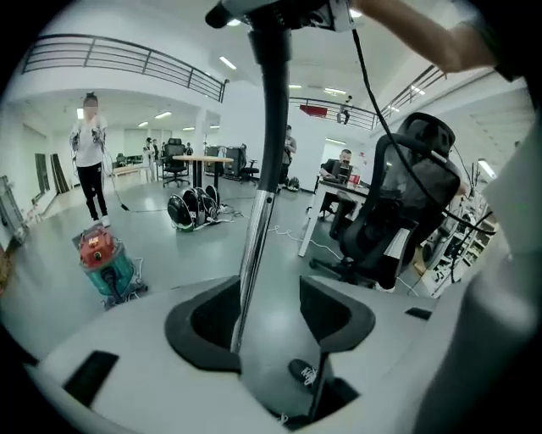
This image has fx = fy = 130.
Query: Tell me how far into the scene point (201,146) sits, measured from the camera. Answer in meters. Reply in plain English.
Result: The scene depth at point (201,146) is 3.92 meters.
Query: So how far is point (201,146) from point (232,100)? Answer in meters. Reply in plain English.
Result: Measured point to point, point (201,146) and point (232,100) are 2.21 meters apart.
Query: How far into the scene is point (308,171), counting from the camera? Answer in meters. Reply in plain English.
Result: In camera coordinates, point (308,171) has a depth of 3.98 meters.
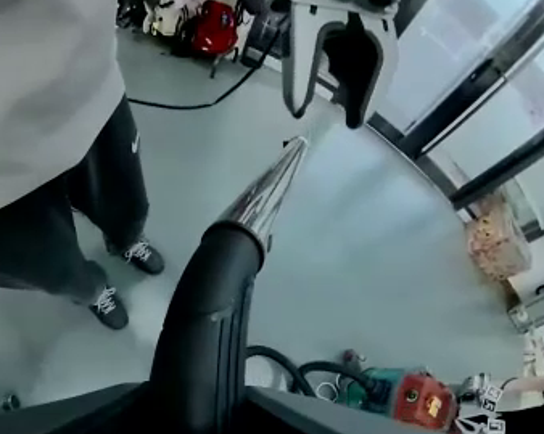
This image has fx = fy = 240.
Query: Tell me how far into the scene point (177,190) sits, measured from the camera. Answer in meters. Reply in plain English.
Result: The scene depth at point (177,190) is 1.14 meters.
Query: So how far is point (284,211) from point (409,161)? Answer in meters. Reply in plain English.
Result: Measured point to point, point (284,211) and point (409,161) are 1.88 meters apart.
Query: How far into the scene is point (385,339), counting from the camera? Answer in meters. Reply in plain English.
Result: In camera coordinates, point (385,339) has a depth of 1.27 meters.
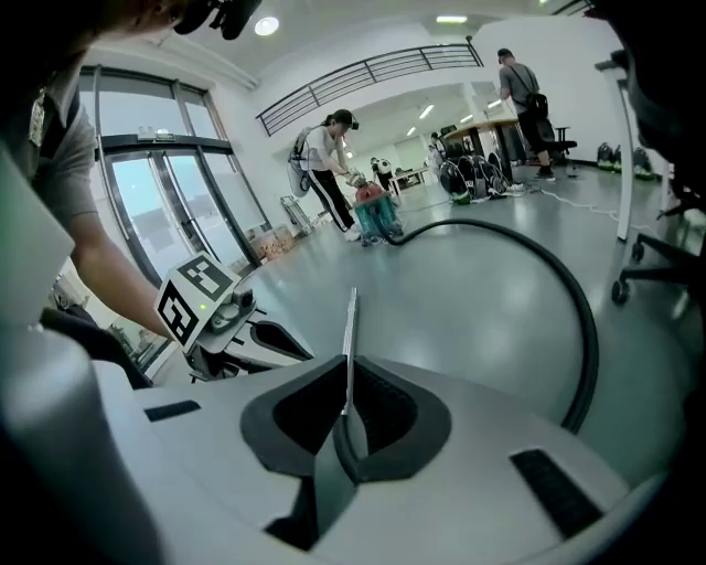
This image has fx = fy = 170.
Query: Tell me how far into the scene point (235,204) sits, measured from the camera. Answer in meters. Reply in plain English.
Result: The scene depth at point (235,204) is 2.79 meters.
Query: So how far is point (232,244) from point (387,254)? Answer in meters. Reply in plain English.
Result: Measured point to point, point (232,244) and point (387,254) are 2.72 meters apart.
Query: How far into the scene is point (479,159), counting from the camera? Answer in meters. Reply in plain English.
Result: In camera coordinates, point (479,159) has a depth of 1.14 meters.
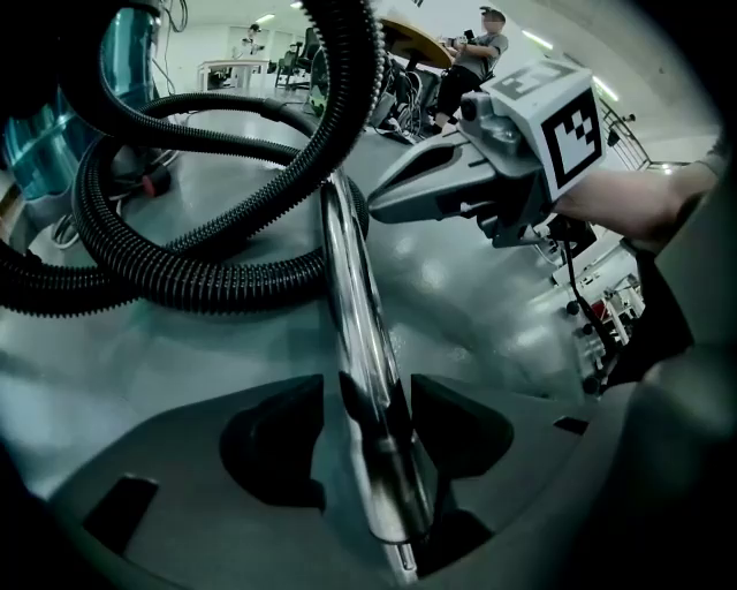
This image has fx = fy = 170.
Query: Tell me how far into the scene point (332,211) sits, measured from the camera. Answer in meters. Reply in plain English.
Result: The scene depth at point (332,211) is 0.14 meters.
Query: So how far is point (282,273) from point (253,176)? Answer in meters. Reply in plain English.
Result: Measured point to point, point (282,273) and point (253,176) are 0.25 meters apart.
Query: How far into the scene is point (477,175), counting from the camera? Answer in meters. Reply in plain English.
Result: In camera coordinates, point (477,175) has a depth of 0.10 meters.
